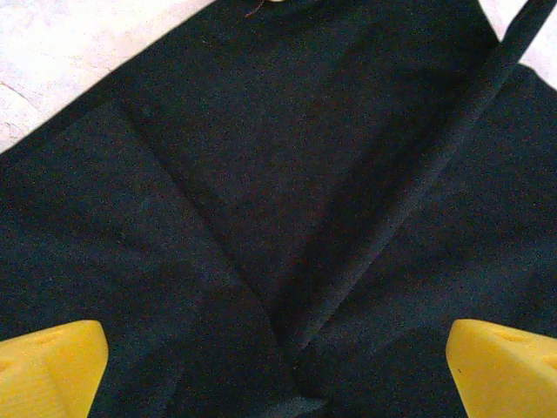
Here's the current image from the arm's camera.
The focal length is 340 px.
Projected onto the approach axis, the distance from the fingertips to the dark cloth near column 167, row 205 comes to 8.5 cm.
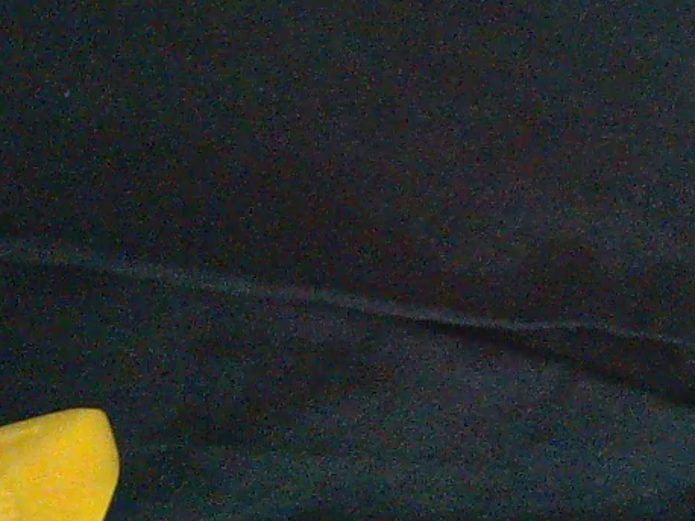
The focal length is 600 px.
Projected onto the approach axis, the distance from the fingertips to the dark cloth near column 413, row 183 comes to 6.0 cm.
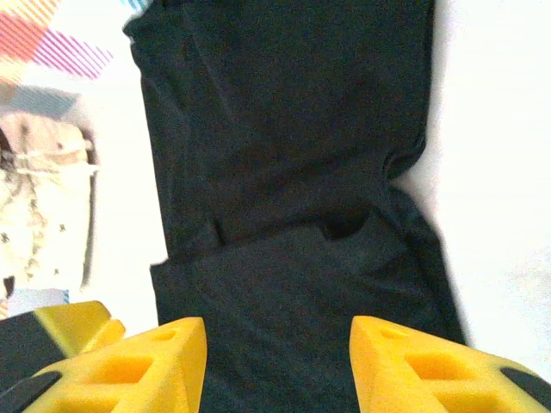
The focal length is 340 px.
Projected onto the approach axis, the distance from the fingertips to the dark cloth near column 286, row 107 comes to 15.5 cm.
